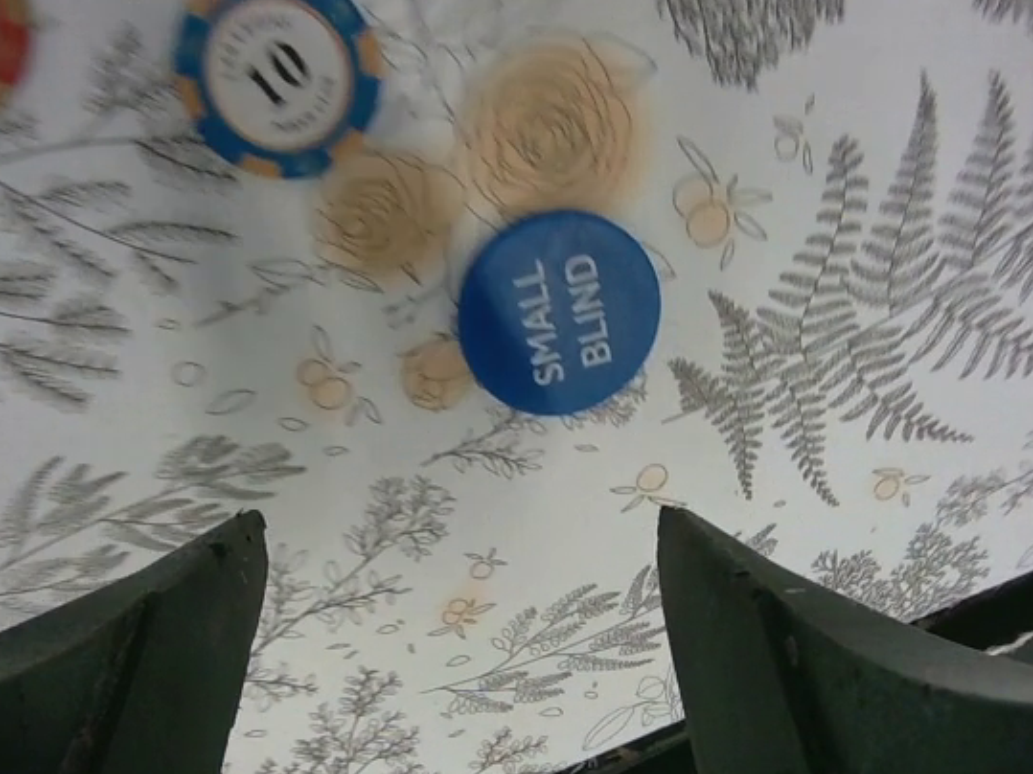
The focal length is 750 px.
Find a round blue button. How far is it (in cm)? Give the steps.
Location: (562, 299)
Endpoints: (484, 386), (631, 240)
Span in the image = √((631 − 484)² + (386 − 240)²) = 207 px
Actual span ≈ 4.8 cm
Depth = focal length × actual span ÷ span in the image = 750 × 4.8 ÷ 207 = 17.4 cm
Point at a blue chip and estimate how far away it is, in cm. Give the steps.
Location: (276, 60)
Endpoints: (177, 75), (380, 75)
Span in the image = 380 − 177 = 203 px
Actual span ≈ 4.0 cm
Depth = focal length × actual span ÷ span in the image = 750 × 4.0 ÷ 203 = 14.8 cm
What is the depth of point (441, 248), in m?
0.17
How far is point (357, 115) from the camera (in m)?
0.15
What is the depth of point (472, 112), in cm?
15.9
